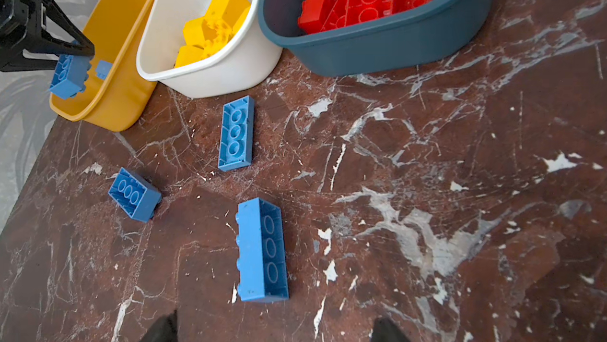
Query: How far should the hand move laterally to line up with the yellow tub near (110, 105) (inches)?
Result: left by 7.4 inches
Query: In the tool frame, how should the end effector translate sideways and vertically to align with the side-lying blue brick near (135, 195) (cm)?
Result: left by 13.7 centimetres, down by 10.9 centimetres
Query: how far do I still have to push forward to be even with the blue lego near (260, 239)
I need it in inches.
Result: 4.4 inches
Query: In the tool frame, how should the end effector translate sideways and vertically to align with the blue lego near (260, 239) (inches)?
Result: left by 0.2 inches, down by 2.6 inches
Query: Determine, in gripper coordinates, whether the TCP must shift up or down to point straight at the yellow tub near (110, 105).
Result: down
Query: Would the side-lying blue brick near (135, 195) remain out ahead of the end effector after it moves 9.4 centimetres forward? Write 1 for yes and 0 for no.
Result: 1
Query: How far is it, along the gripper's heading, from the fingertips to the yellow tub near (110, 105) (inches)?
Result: 12.2 inches
